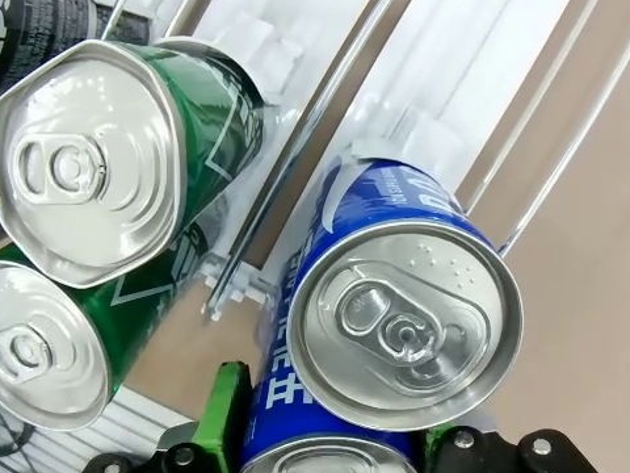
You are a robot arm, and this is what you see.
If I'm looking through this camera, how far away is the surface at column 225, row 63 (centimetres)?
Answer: Around 14.6 cm.
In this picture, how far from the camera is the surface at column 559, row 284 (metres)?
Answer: The camera is 0.242 m from the surface at column 559, row 284.
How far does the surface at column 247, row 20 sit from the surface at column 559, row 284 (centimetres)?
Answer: Around 21.2 cm.
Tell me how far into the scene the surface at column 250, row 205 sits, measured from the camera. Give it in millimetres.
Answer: Roughly 228 mm from the viewpoint.
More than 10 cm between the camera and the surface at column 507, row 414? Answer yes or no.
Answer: yes
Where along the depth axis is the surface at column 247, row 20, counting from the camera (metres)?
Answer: Depth: 0.198 m.
